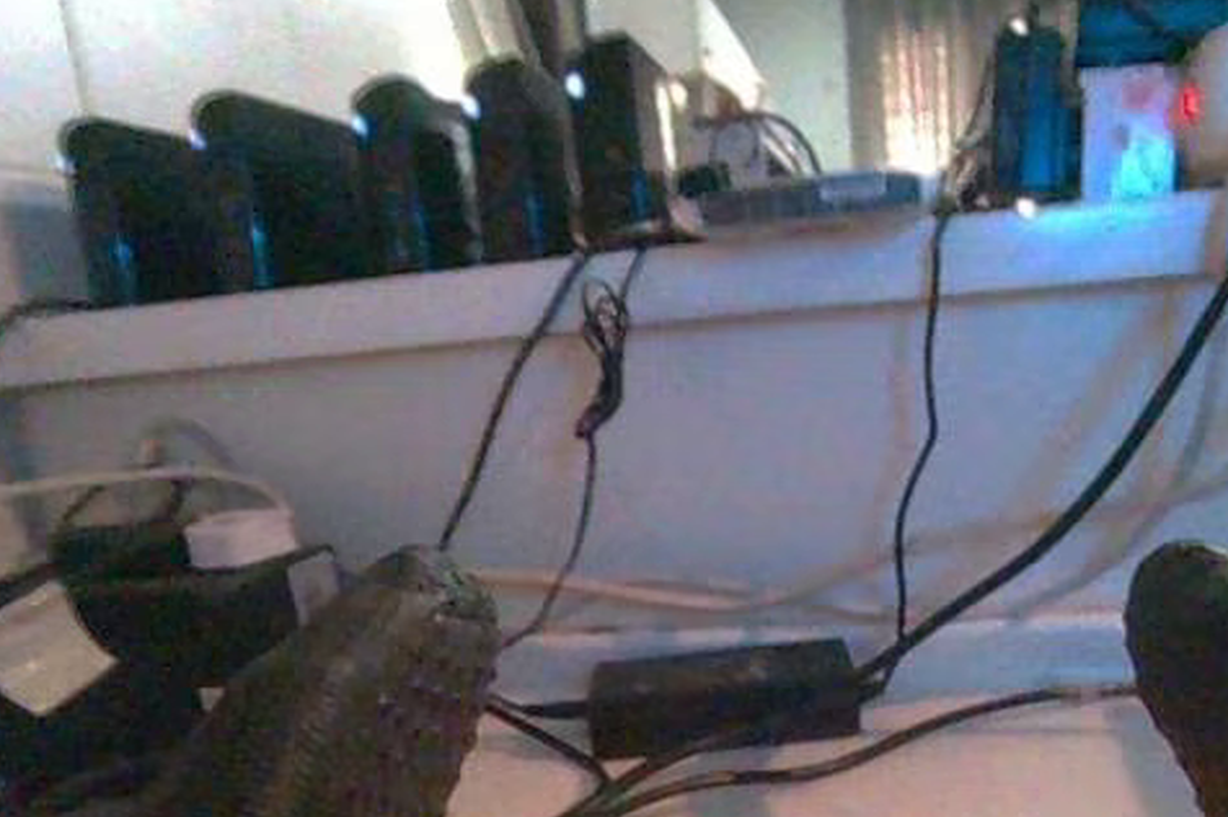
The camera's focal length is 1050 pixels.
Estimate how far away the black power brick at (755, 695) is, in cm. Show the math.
True size ≈ 13.1 cm
Endpoints: (589, 711), (857, 686)
Size in pixels = √((857 − 589)² + (711 − 686)²) = 269 px
Depth = focal length × true size / size in pixels = 1050 × 13.1 / 269 = 51.1 cm
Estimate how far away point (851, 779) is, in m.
0.47
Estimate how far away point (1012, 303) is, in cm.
48.3
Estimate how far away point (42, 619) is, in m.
0.47
